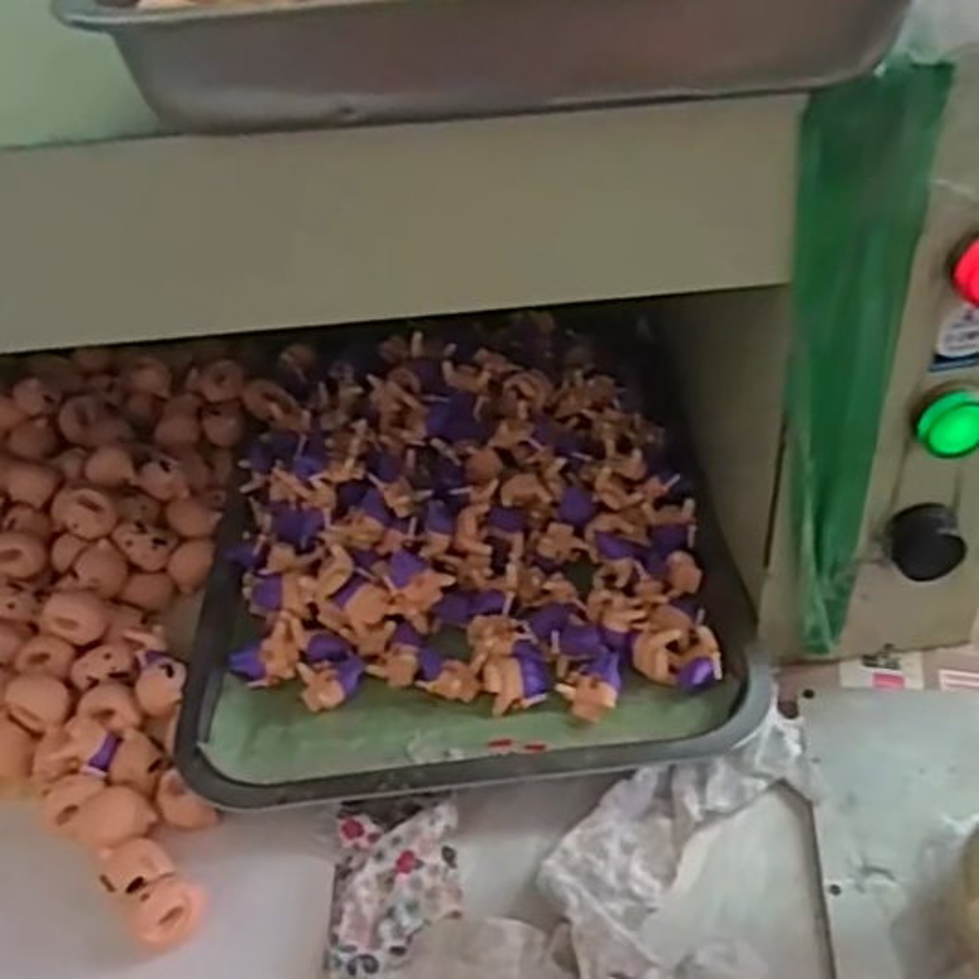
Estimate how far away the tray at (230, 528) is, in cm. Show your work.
Opposite edges: (176, 614), (756, 614)
Real size ≈ 30.4 cm
Apparent size = 756 − 176 = 580 px
Focal length ≈ 1030 px
Depth = focal length × real size / apparent size = 1030 × 30.4 / 580 = 54.0 cm
